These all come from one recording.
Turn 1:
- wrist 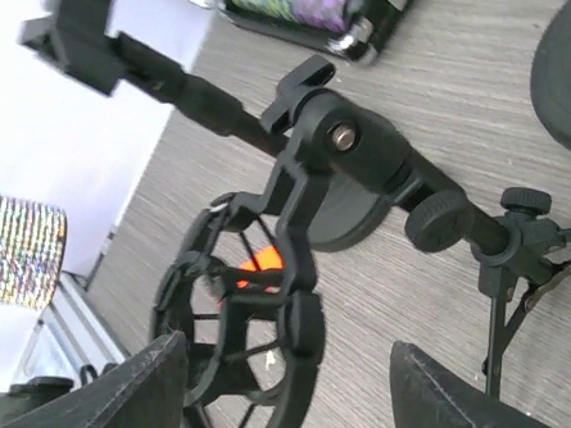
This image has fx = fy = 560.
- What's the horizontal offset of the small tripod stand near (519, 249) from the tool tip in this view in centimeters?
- 9.5 cm to the right, more or less.
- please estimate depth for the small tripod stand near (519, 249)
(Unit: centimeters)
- Looks like 22.9 cm.
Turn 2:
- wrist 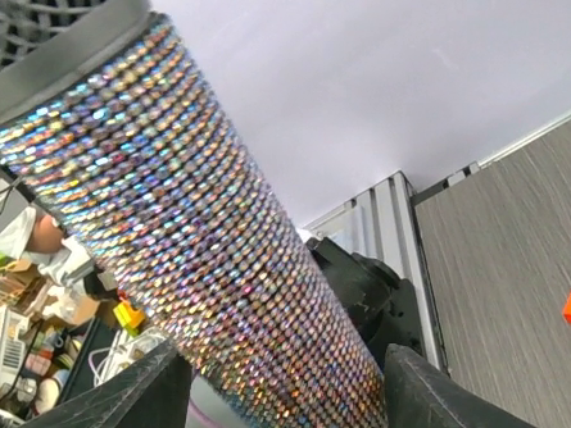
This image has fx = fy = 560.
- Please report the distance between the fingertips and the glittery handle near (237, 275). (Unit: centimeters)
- Estimated at 4.9 cm.
